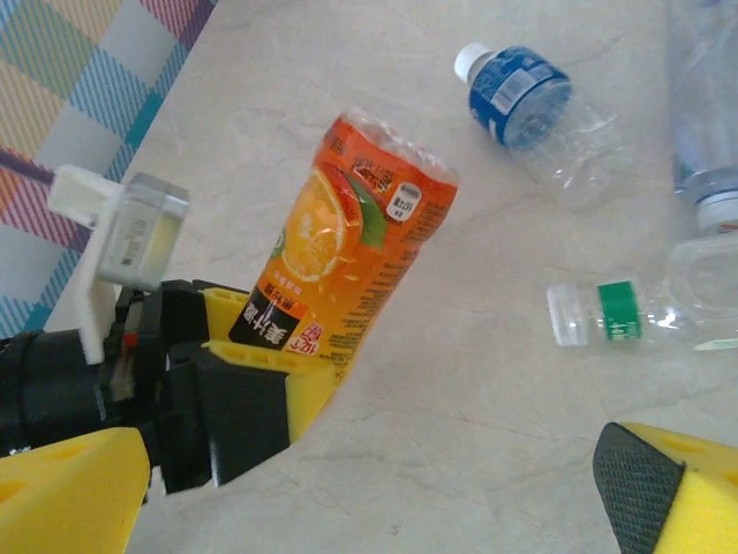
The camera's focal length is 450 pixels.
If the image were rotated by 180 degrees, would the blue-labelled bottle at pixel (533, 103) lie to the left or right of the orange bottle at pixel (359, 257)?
Left.
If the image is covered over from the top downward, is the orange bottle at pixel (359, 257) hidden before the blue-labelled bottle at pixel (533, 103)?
No.
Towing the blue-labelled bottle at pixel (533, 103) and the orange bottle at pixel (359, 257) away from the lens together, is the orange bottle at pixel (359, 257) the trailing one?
Yes.
